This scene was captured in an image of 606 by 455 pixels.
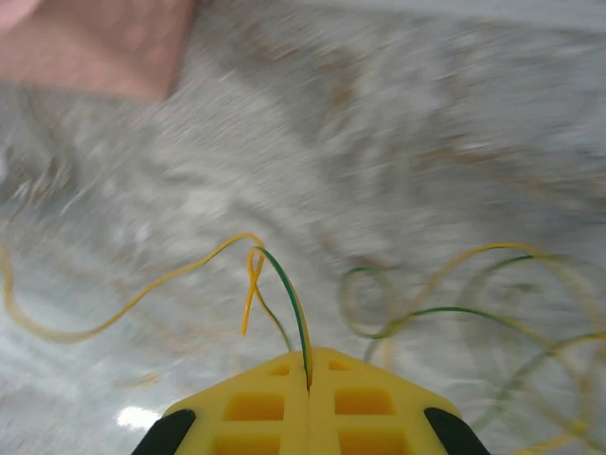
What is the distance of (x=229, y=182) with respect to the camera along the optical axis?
180 mm

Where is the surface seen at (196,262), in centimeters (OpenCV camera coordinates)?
(-5.2, 1.6, 17.8)

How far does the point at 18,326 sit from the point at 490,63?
265 mm

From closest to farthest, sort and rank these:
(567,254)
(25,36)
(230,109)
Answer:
(25,36), (567,254), (230,109)

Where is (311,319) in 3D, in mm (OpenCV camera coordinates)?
(3, 41, 165)

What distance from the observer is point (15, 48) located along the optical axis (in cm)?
14.1

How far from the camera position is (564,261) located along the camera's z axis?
5.88 inches

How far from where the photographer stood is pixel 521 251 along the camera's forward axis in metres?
0.153

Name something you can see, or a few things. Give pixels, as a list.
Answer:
- loose cables [445, 303]

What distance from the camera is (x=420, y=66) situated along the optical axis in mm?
169

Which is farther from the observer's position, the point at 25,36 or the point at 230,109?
the point at 230,109

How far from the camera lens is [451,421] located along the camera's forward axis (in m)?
0.059

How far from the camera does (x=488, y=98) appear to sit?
0.162m

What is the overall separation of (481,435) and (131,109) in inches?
8.81

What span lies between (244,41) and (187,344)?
15.2 cm

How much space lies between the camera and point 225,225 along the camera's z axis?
6.98 inches

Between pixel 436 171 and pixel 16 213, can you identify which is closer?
pixel 436 171

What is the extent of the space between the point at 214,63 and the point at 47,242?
0.128 metres
